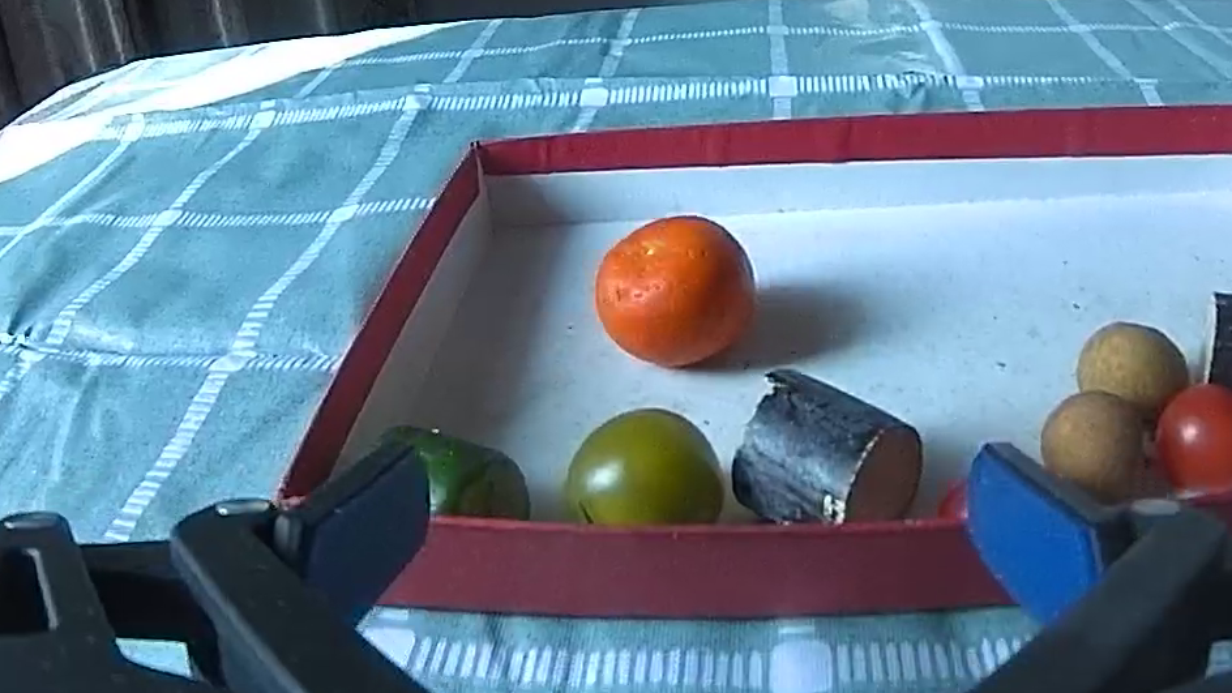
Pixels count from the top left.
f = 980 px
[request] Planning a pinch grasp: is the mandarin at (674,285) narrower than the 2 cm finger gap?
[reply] No
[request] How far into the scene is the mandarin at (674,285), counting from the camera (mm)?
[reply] 264 mm
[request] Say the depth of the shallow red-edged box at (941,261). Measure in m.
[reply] 0.314 m
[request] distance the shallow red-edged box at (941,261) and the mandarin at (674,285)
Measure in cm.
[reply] 10.0 cm
